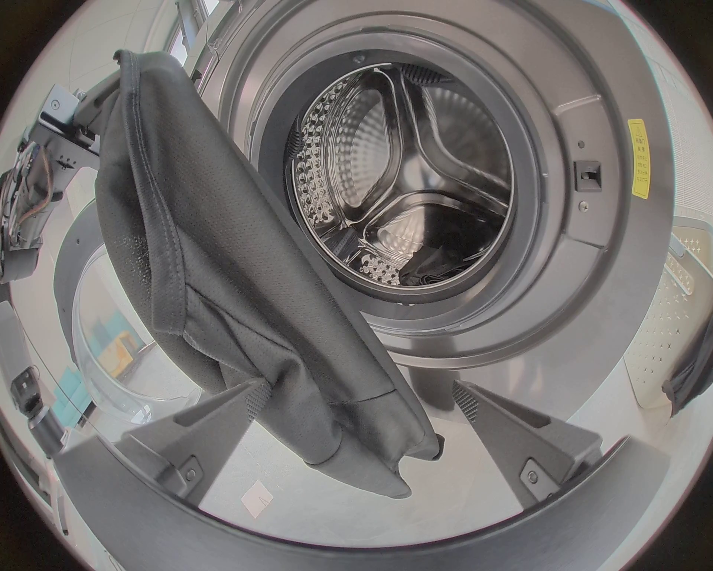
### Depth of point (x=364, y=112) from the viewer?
Close to 34.3 cm.

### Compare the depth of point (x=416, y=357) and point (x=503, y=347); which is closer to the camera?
Should be point (x=503, y=347).

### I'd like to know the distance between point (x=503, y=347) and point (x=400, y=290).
My estimate is 17.0 cm.

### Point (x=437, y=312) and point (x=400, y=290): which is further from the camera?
Point (x=400, y=290), by depth.

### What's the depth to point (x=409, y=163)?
Somewhere near 35.9 cm.

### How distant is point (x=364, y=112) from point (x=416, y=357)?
roughly 50.6 cm

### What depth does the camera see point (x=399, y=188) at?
Its depth is about 40.9 cm.

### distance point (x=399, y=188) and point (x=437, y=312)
Somewhere around 31.8 cm.

